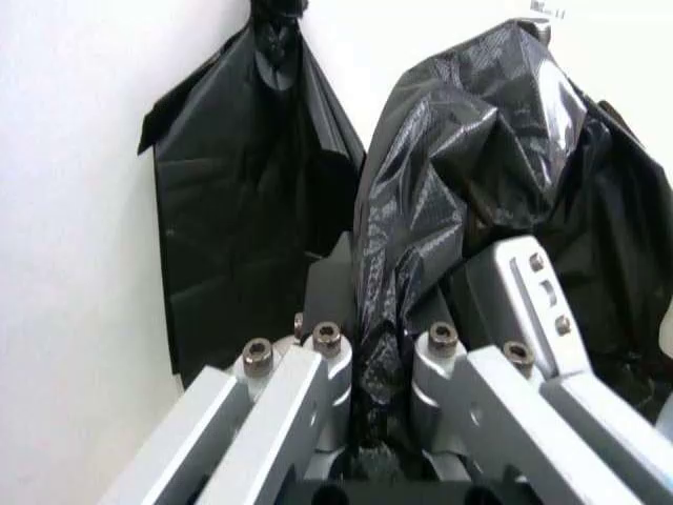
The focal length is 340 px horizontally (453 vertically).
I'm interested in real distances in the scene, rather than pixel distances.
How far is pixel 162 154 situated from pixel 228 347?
223 mm

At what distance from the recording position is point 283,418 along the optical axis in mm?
65

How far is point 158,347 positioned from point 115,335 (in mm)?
55

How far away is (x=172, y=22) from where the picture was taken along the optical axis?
39.5 cm

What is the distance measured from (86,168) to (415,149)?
16.70 inches

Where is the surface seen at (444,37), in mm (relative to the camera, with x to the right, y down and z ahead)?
(185, -278, 577)

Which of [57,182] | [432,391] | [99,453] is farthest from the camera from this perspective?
[99,453]

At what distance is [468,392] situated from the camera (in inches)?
2.90

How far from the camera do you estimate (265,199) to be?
476 millimetres

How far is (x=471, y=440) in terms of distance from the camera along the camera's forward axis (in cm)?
7.6

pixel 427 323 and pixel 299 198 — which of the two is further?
pixel 299 198

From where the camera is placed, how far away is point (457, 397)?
0.255 ft

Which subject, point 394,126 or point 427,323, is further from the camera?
point 394,126

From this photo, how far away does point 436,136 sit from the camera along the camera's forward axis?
0.111m

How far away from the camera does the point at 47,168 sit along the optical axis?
0.375 metres

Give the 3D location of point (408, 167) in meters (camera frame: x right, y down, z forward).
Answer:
(0.023, -0.021, 0.108)

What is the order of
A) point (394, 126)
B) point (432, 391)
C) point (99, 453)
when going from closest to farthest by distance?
point (432, 391) → point (394, 126) → point (99, 453)

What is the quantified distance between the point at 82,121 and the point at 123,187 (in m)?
0.066

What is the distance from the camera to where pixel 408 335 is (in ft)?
0.308

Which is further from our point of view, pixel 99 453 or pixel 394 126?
pixel 99 453

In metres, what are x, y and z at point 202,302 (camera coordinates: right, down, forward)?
(-0.177, 0.046, 0.454)

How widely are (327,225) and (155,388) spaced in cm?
30.8
